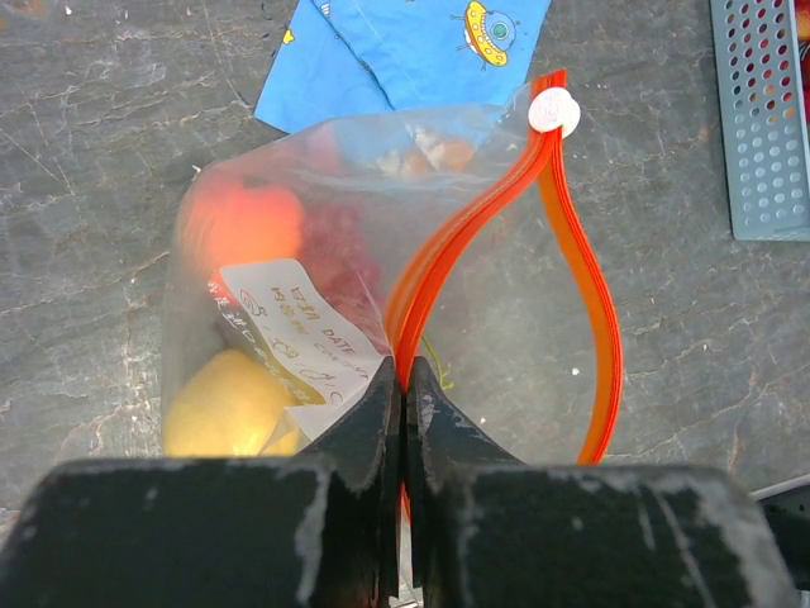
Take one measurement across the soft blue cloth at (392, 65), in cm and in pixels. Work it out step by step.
Real size ≈ 20.4 cm
Opposite edges: (274, 65), (528, 65)
Size in pixels = 528 - 274 = 254 px
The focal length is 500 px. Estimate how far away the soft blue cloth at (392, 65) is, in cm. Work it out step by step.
Distance = focal length * real size / size in pixels = 500 * 20.4 / 254 = 40.2 cm
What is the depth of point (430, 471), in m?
0.069
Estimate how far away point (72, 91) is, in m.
0.314
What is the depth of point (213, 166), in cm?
34.0
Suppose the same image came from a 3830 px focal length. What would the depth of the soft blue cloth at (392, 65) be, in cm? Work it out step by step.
Distance = focal length * real size / size in pixels = 3830 * 20.4 / 254 = 307.6 cm
